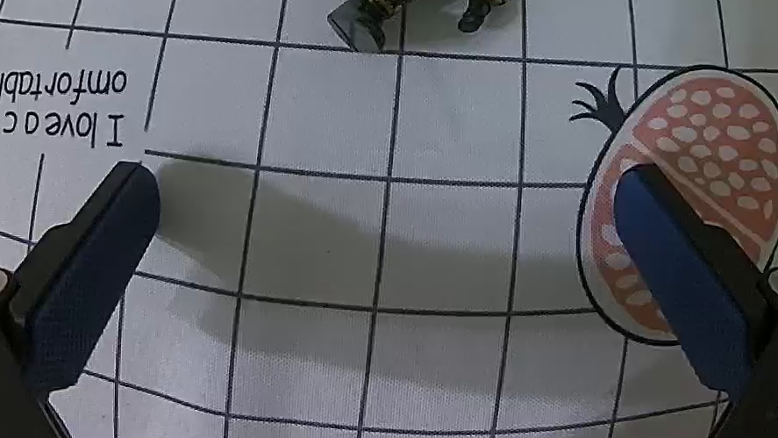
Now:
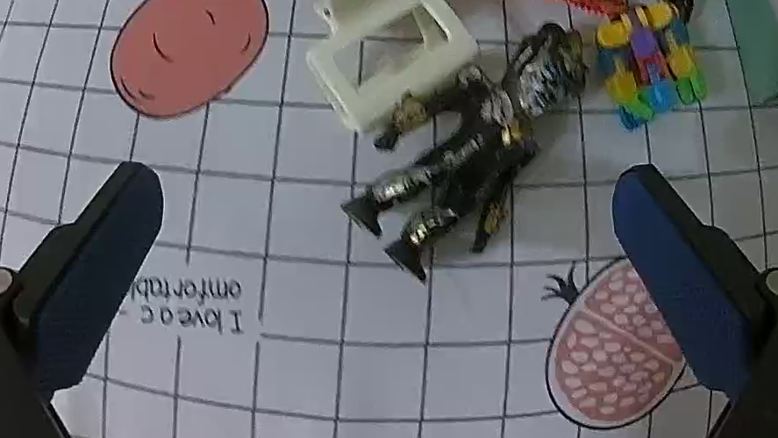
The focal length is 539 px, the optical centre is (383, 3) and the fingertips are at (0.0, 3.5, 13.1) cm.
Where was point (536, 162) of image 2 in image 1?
out of view
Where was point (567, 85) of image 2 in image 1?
out of view
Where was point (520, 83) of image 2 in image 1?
out of view
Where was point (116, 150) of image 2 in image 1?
out of view
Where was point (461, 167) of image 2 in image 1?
out of view
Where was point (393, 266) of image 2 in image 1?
[342, 47]
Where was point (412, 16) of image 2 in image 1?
out of view
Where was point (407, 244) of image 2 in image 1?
[363, 3]
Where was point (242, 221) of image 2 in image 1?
out of view
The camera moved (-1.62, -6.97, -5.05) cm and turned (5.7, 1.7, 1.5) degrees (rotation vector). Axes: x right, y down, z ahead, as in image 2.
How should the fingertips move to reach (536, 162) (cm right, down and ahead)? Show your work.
Same point in image 1: out of view, so can't triangulate
Estimated depth ≈ 19.5 cm
Right of the camera ≈ 5.9 cm
Down from the camera ≈ 6.1 cm
Offset = (right, down, depth) - fingertips = (5.9, 6.1, 19.5) - (0.0, 3.5, 13.1) = (5.9, 2.6, 6.4) cm
Between the fingers? no
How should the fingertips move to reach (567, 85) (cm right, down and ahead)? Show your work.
Same point in image 1: out of view, so can't triangulate
Estimated depth ≈ 19.5 cm
Right of the camera ≈ 7.0 cm
Down from the camera ≈ 3.1 cm
Offset = (right, down, depth) - fingertips = (7.0, 3.1, 19.5) - (0.0, 3.5, 13.1) = (7.0, -0.4, 6.4) cm
Between the fingers? no
